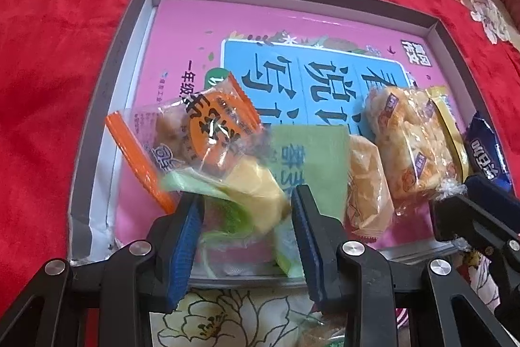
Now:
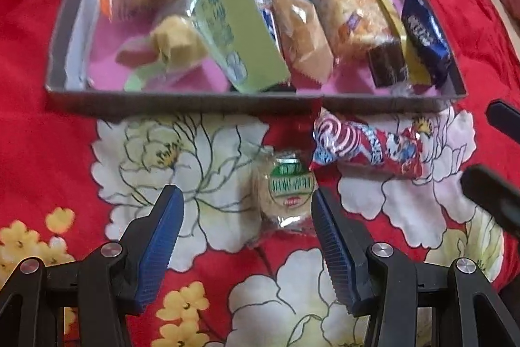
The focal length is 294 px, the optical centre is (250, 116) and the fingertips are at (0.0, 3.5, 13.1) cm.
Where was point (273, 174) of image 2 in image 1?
out of view
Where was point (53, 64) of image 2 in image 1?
[74, 228]
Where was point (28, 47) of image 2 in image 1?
[45, 176]
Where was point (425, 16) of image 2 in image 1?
[491, 144]
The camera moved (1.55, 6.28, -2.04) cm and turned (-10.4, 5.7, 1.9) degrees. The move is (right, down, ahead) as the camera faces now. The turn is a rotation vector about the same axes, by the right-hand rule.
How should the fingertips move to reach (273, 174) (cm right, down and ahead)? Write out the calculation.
Same point in image 1: out of view, so can't triangulate
Depth by eye ≈ 14.9 cm
Right of the camera = (x − centre x) × depth / focal length = (273 − 250) × 14.9 / 294 = 1.2 cm
Down from the camera = (y − centre y) × depth / focal length = (174 − 116) × 14.9 / 294 = 2.9 cm
Offset = (right, down, depth) − fingertips = (1.2, 2.9, 14.9) − (0.0, 3.5, 13.1) = (1.2, -0.6, 1.8) cm
Between the fingers? no
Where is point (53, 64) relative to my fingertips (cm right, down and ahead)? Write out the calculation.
Same point in image 1: (74, 228)
Lens distortion: too large to triangulate
Depth by eye ≈ 13.0 cm
Right of the camera ≈ -10.6 cm
Down from the camera ≈ -2.8 cm
Offset = (right, down, depth) − fingertips = (-10.6, -2.8, 13.0) − (0.0, 3.5, 13.1) = (-10.6, -6.3, -0.1) cm
Between the fingers? no
